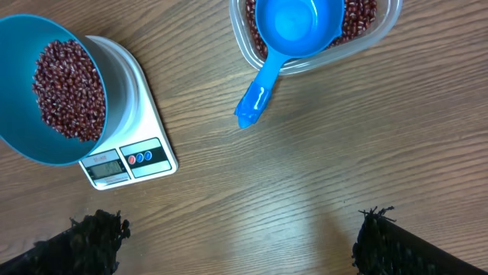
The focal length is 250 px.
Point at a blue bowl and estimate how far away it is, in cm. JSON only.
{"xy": [29, 30], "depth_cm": 28.2}
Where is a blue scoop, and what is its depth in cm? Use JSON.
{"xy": [299, 23], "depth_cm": 26.2}
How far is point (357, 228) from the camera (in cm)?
36.8
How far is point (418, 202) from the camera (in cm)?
34.4
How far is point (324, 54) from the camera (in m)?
0.254
